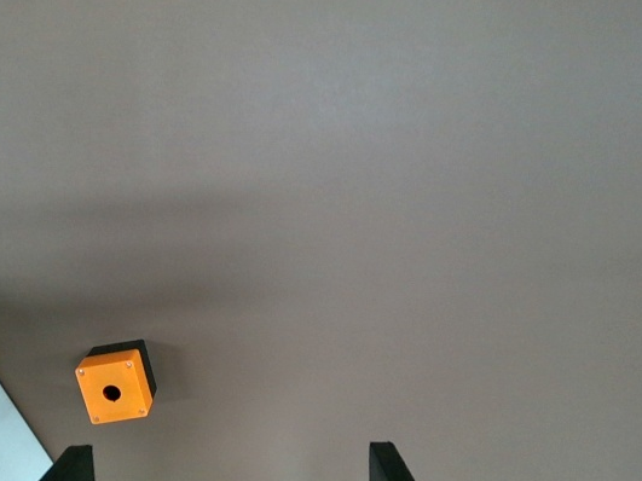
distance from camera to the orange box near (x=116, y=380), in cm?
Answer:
56 cm
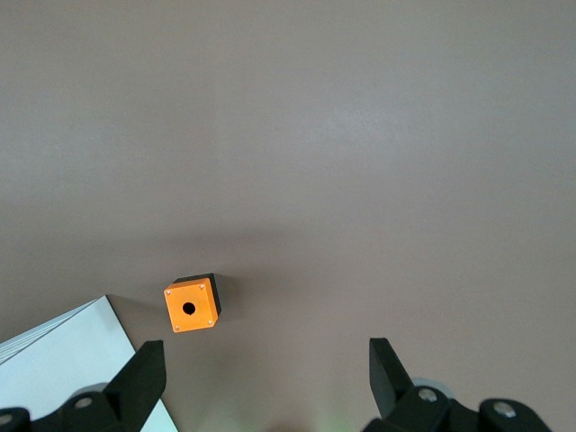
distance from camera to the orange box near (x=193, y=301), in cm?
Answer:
58 cm
